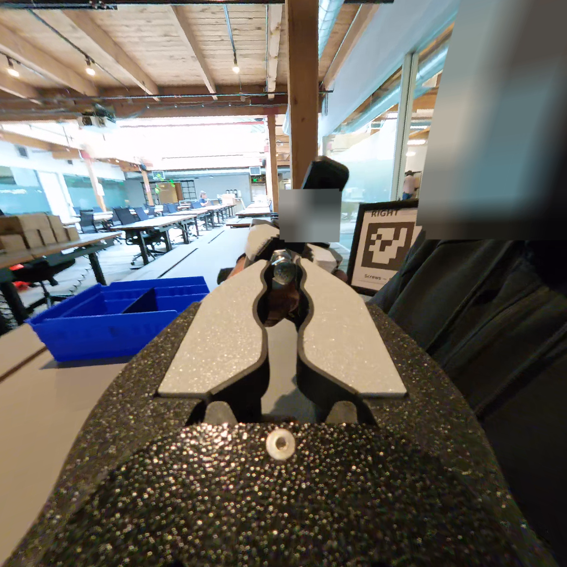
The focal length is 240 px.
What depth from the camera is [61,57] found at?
401.6 centimetres

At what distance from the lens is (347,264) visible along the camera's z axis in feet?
12.72

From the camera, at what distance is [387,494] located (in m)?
0.04

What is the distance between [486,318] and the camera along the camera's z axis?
233 mm

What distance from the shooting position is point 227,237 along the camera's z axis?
2174 millimetres

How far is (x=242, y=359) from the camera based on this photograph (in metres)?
0.07

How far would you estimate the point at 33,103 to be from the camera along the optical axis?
4777mm

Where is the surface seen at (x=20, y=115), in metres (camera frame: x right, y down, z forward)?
(-5.284, -3.375, 4.774)

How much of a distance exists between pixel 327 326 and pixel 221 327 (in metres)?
0.04

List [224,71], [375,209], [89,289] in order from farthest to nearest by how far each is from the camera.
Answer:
1. [224,71]
2. [375,209]
3. [89,289]

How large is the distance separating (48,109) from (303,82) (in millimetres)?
6312

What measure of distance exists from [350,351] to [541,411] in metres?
0.20

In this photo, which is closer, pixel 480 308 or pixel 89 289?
pixel 480 308

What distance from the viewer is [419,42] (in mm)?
2242

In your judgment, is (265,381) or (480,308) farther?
(480,308)

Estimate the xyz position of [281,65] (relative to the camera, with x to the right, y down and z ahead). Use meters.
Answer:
(-0.037, -4.145, 4.527)

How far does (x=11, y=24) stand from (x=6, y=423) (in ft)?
18.76

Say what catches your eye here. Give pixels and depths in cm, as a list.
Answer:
- silver bolt [283,267]: 13.3 cm
- blue bin [116,316]: 44.9 cm
- grey table [40,423]: 35.2 cm
- framed marker card [383,245]: 76.8 cm
